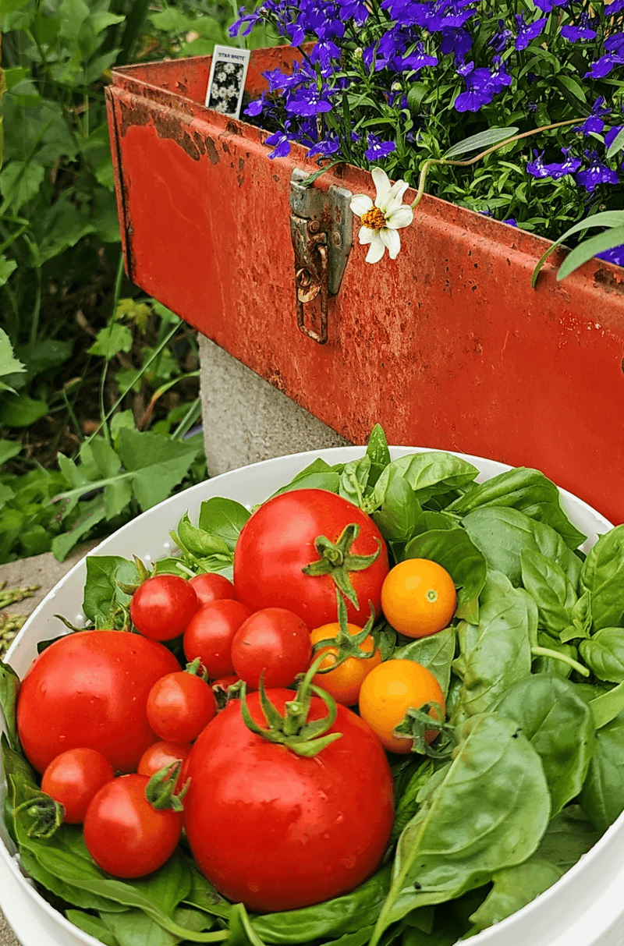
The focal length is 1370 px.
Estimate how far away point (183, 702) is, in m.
0.423
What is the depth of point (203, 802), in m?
0.409
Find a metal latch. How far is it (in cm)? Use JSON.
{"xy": [319, 247], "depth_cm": 60.1}
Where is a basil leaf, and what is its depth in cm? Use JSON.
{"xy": [462, 816], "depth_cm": 39.9}
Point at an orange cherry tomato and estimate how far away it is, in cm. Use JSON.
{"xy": [398, 699], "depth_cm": 41.9}
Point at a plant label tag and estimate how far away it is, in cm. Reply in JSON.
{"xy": [227, 79], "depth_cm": 69.6}
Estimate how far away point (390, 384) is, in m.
0.605
